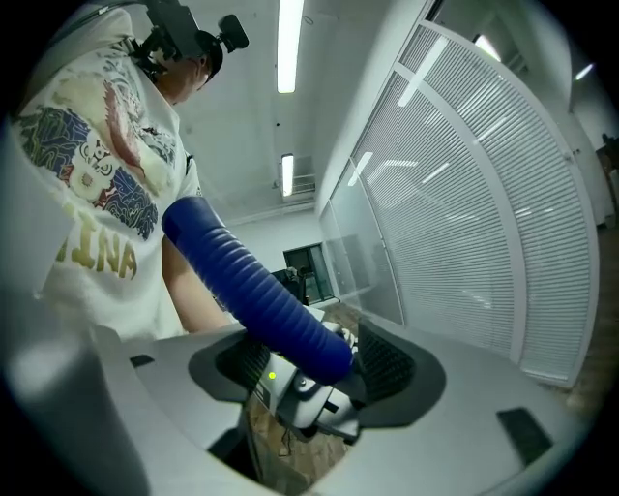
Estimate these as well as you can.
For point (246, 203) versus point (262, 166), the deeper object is point (246, 203).
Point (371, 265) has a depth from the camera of 202 cm.
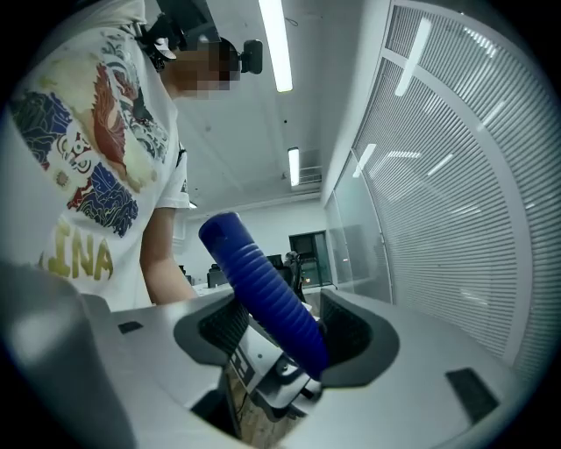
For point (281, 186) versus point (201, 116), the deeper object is point (281, 186).
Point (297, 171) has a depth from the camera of 273 cm.
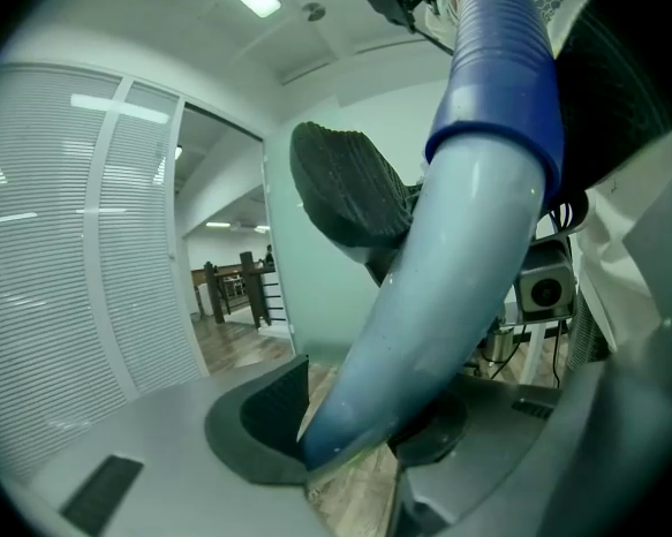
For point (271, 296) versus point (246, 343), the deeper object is point (271, 296).
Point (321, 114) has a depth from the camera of 126 cm.
